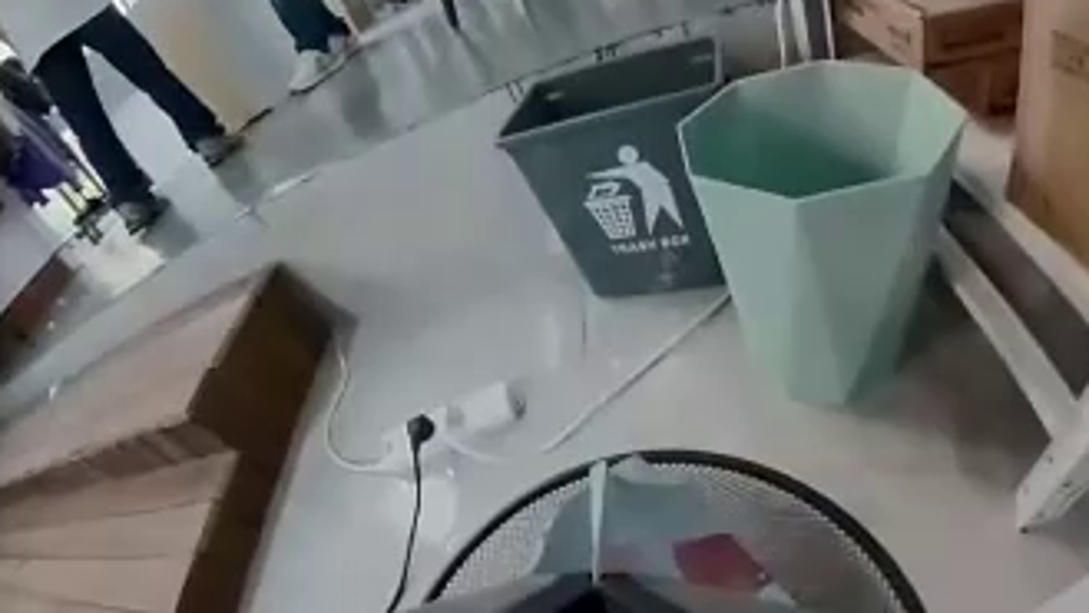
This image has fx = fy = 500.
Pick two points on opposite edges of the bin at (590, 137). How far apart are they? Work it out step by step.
Physical span ≈ 31.8 cm
Edges: (604, 65), (632, 292)
Span in pixels = √((632 − 604)² + (292 − 65)²) = 229 px
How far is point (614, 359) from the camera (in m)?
0.67
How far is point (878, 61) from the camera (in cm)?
51.3
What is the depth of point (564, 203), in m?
0.61
